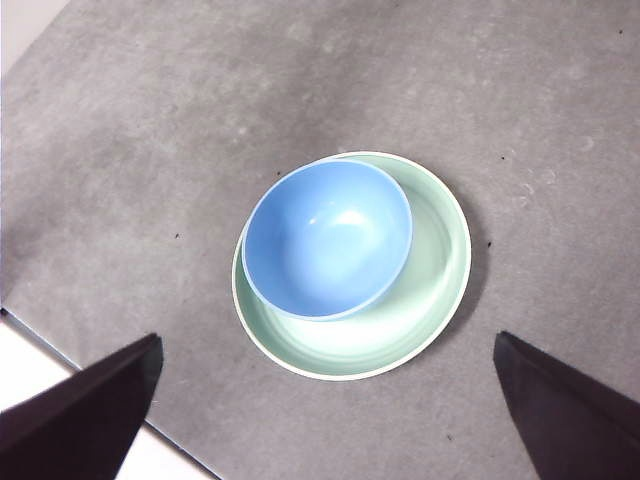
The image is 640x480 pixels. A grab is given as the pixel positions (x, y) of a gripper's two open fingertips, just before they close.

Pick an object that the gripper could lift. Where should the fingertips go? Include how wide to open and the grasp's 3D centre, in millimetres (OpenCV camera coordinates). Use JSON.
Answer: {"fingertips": [[329, 358], [340, 248]], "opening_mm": 88, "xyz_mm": [5, 48, 349]}

